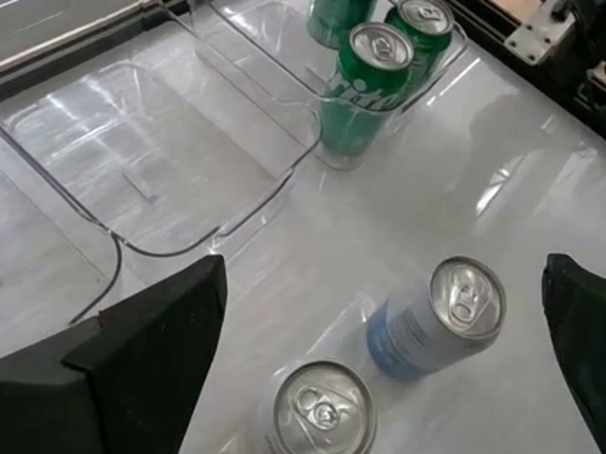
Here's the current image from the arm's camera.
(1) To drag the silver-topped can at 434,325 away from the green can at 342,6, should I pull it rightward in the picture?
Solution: yes
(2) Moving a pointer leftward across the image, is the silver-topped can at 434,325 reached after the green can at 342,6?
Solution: no
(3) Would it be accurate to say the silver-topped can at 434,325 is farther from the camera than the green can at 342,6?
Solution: no
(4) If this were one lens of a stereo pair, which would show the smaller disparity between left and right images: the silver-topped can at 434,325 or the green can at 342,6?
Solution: the green can
